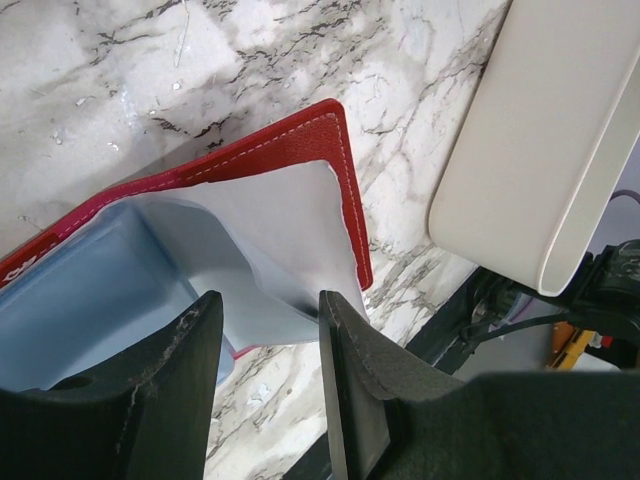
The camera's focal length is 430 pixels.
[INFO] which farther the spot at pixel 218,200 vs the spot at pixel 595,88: spot at pixel 595,88
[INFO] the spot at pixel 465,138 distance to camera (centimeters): 28.6
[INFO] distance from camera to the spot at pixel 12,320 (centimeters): 11.6
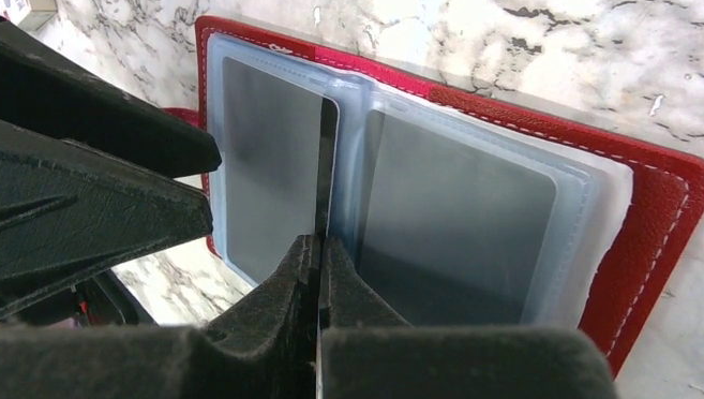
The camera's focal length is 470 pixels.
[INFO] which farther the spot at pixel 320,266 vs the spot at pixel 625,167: spot at pixel 320,266
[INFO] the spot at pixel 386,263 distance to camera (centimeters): 13.3
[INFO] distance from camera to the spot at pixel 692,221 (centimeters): 8.8
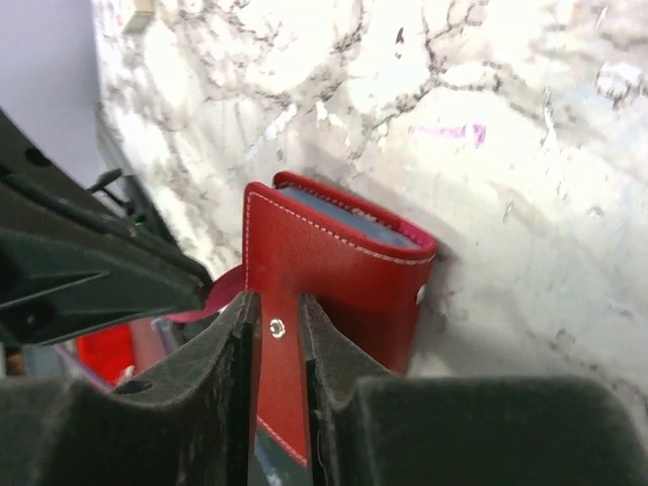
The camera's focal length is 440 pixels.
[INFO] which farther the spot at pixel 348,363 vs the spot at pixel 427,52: spot at pixel 427,52
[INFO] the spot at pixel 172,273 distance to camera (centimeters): 15.9
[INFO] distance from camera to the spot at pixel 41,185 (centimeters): 15.0
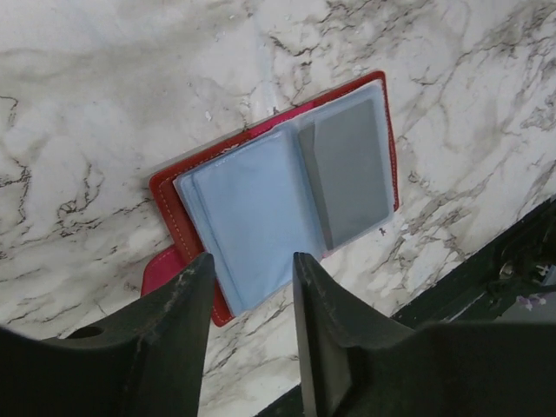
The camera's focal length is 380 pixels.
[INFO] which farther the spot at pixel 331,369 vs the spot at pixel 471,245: spot at pixel 471,245
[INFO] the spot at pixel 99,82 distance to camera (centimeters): 15.5
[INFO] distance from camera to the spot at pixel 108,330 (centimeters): 7.3
